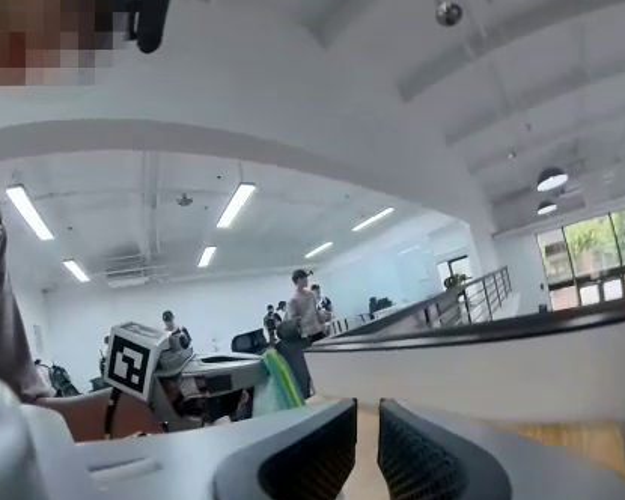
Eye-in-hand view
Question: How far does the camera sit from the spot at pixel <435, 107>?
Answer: 296.7cm

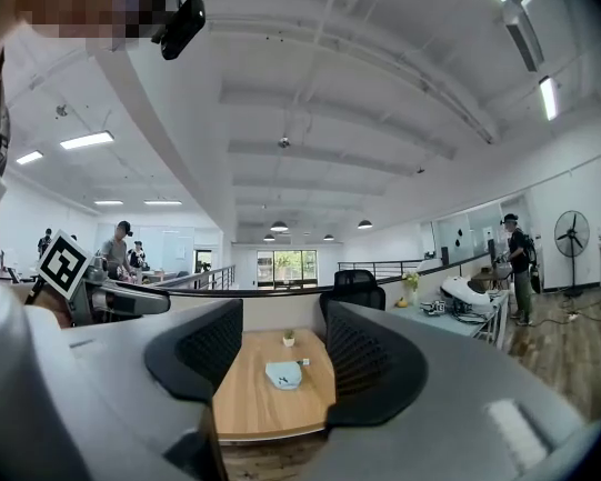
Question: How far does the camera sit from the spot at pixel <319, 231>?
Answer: 681.8cm

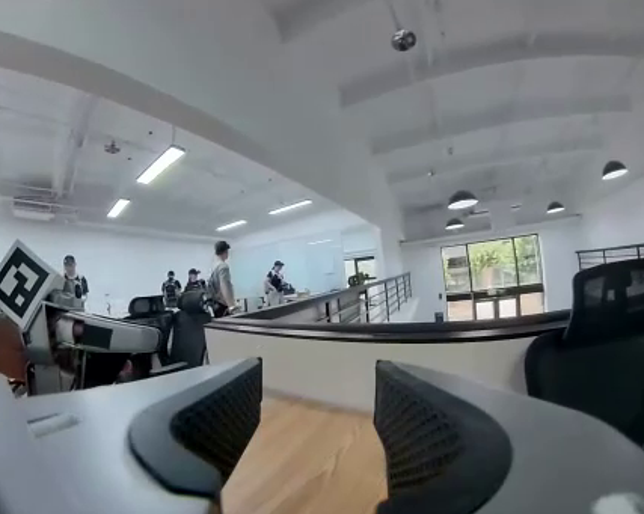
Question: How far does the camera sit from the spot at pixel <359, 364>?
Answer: 69.4cm

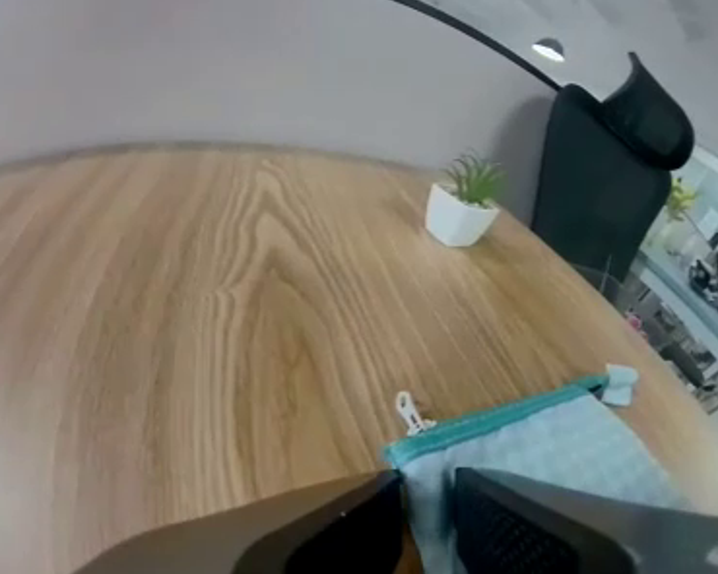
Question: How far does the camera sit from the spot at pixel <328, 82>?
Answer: 39.6cm

